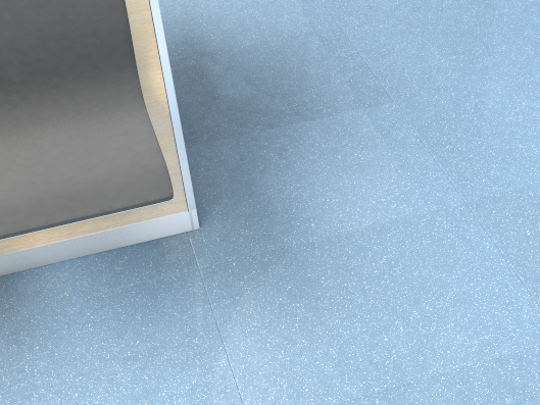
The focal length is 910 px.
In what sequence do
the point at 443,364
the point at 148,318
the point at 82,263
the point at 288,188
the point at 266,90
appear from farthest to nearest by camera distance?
the point at 266,90 > the point at 288,188 > the point at 82,263 > the point at 148,318 > the point at 443,364

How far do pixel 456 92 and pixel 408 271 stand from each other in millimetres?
795

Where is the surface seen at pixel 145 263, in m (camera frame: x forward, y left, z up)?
(2.33, 0.32, -0.15)

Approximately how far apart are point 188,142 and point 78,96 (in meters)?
0.57

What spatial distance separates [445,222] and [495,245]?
143mm

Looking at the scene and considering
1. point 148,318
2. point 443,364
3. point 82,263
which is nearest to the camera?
point 443,364

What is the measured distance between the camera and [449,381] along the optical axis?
2.02 m

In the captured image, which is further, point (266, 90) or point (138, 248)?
point (266, 90)

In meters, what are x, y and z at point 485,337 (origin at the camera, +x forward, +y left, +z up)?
(2.10, -0.49, -0.31)

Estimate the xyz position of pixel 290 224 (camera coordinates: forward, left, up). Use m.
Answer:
(2.41, -0.05, -0.06)

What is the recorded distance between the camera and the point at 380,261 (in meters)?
2.29

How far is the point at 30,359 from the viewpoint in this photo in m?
2.12

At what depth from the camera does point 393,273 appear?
2262 millimetres

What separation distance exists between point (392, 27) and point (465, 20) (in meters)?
0.26

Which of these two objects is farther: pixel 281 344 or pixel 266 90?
pixel 266 90

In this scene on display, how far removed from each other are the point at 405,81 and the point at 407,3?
50 cm

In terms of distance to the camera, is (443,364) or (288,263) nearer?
(443,364)

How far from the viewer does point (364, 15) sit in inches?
126

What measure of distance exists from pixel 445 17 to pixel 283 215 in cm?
115

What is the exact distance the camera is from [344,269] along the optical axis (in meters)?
2.28

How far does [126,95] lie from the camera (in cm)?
219

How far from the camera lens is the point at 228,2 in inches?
130

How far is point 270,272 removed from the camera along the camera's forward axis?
7.49 ft
